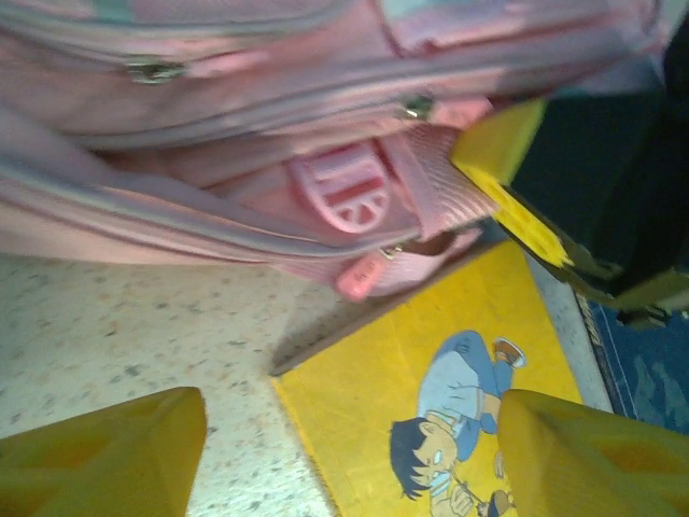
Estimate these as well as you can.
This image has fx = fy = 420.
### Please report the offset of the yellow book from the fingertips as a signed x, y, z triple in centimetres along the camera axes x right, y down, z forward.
(2.1, 3.4, 9.5)

